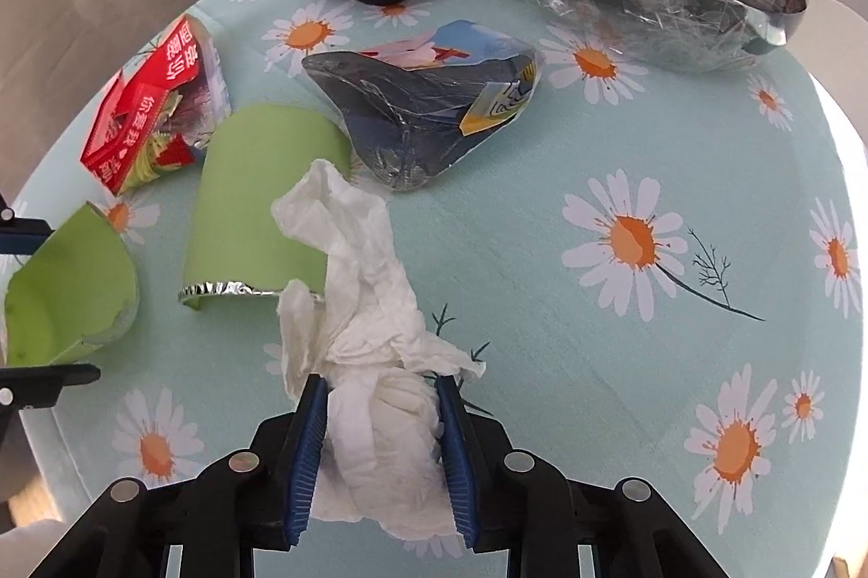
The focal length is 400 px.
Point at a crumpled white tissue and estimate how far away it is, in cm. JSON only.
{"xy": [369, 349], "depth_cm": 10.4}
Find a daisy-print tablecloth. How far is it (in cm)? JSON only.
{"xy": [703, 167], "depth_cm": 13.7}
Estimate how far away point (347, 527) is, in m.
0.136
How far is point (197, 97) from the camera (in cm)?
20.0
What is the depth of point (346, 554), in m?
0.133
